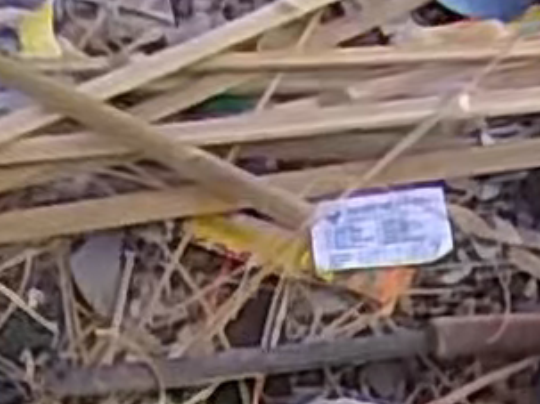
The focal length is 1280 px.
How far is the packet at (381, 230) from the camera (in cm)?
101.0
